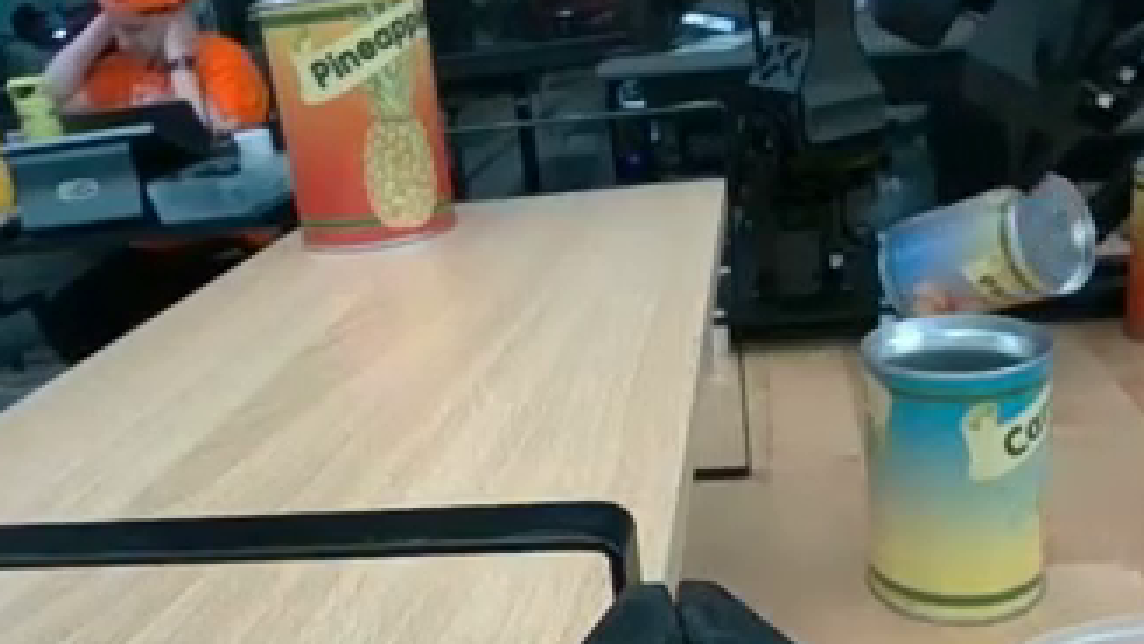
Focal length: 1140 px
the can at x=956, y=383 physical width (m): 0.061
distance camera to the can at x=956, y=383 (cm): 38.8
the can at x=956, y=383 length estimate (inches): 4.5
